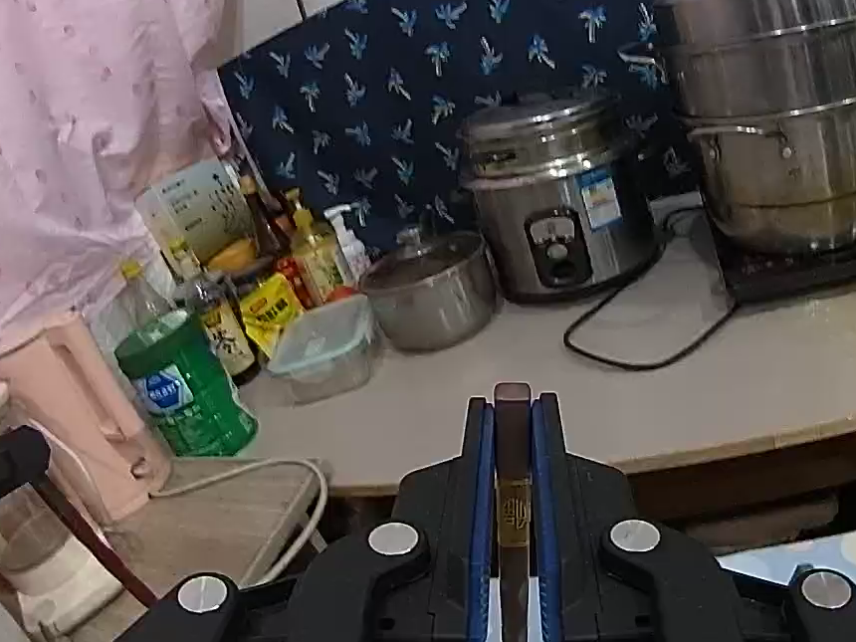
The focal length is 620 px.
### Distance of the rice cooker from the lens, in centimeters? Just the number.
76.1

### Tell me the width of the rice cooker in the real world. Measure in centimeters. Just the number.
22.0

